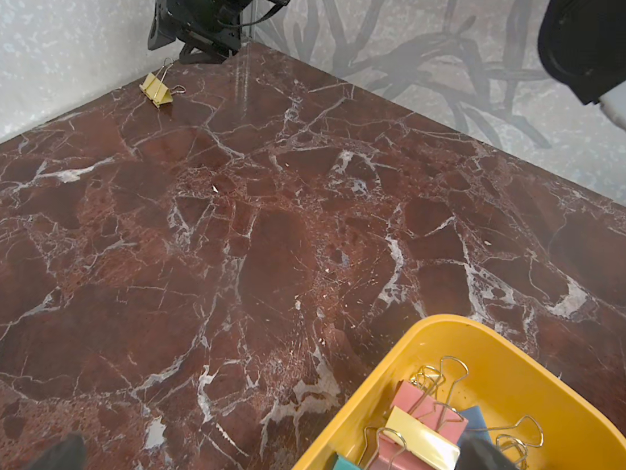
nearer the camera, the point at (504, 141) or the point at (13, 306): the point at (13, 306)
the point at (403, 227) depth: 457mm
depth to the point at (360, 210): 462mm
